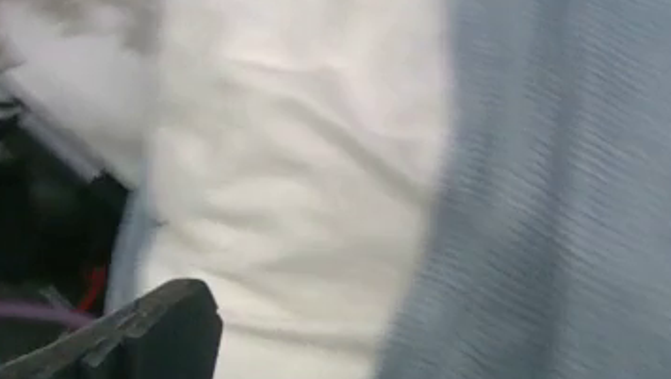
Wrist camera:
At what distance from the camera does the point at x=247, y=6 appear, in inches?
11.3in or so.
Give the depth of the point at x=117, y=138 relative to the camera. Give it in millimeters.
580mm from the camera.
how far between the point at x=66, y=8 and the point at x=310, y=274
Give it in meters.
Close to 0.405m.
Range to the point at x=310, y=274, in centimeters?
Looks like 28.2cm.
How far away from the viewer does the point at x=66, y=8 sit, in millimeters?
611mm.
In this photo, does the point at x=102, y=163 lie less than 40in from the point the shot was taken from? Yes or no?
Yes.
